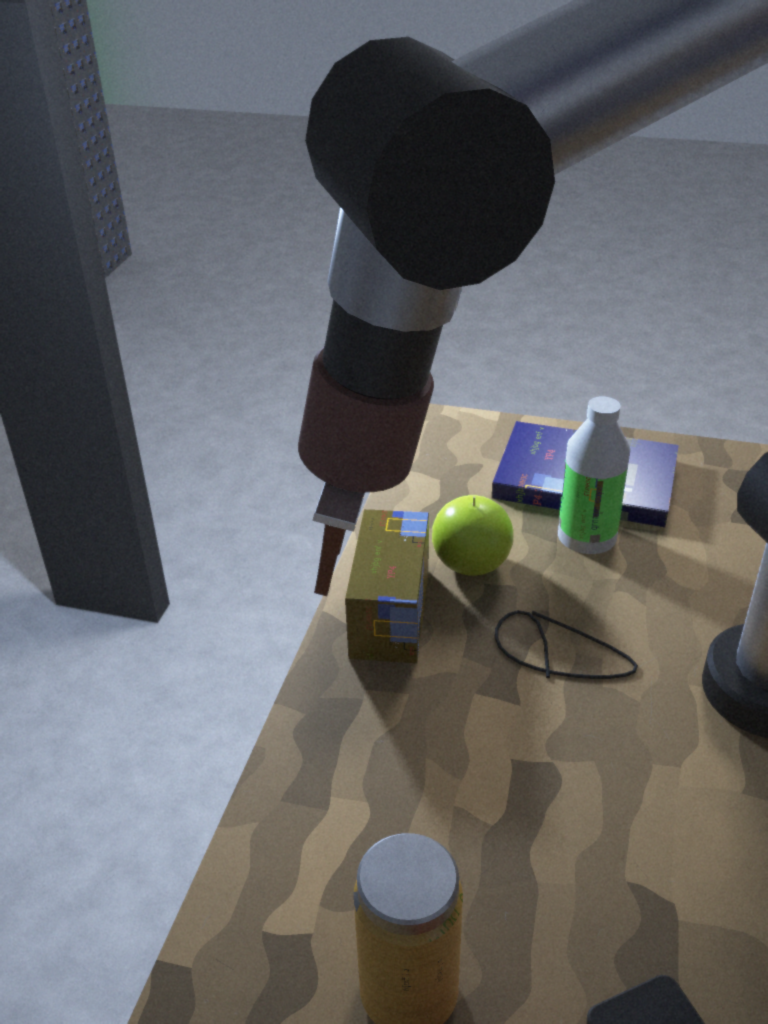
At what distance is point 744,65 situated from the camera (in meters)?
0.473

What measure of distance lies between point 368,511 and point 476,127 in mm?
597

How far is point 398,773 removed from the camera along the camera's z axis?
0.833 m

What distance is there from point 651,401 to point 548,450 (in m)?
2.007

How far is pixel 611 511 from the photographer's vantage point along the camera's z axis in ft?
3.337

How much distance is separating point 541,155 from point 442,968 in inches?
18.46

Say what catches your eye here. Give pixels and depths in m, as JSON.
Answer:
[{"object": "box", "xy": [388, 586], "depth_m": 0.901}]

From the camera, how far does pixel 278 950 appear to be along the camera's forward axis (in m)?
0.715

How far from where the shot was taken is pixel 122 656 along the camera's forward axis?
2257mm

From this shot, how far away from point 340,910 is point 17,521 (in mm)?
2137

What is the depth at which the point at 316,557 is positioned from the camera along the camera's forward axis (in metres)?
2.511

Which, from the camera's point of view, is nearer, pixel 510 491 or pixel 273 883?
pixel 273 883

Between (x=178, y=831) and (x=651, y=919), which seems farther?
(x=178, y=831)

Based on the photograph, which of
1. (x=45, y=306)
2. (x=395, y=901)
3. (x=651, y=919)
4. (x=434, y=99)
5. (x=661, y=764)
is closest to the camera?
(x=434, y=99)

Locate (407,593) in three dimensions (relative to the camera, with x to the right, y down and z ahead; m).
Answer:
(0.021, 0.071, 0.893)

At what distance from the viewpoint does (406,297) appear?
473mm

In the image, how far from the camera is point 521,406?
304.4 centimetres

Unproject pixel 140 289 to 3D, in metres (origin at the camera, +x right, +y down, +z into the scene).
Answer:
(-0.887, -0.811, 3.729)
